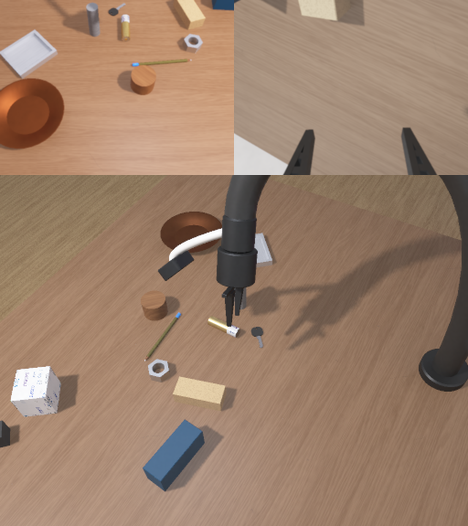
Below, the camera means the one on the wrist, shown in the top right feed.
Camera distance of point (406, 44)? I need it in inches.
about 9.2 inches
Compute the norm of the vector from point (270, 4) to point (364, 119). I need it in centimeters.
about 20.2 centimeters
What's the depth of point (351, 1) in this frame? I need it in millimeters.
about 231 millimeters
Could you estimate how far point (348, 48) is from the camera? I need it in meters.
about 0.273 meters
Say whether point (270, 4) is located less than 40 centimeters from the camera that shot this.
yes
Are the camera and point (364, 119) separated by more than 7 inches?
yes
